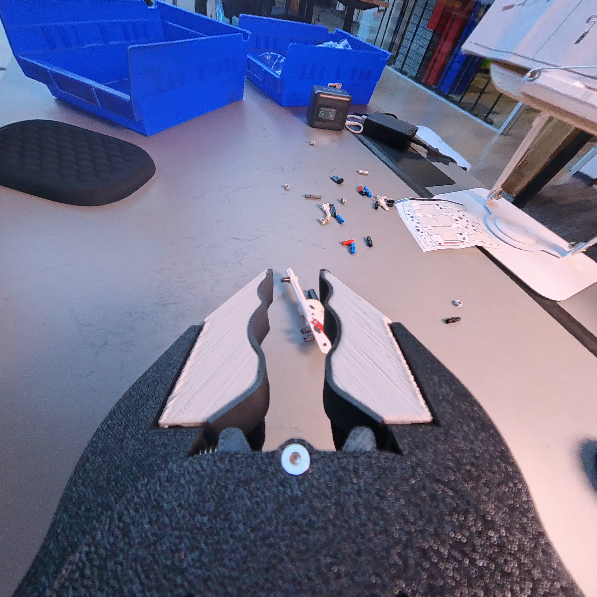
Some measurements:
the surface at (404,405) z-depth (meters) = 0.067
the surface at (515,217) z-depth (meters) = 0.409
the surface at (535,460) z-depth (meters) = 0.194
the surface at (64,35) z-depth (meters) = 0.383
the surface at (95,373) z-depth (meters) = 0.179
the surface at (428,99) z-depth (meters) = 3.523
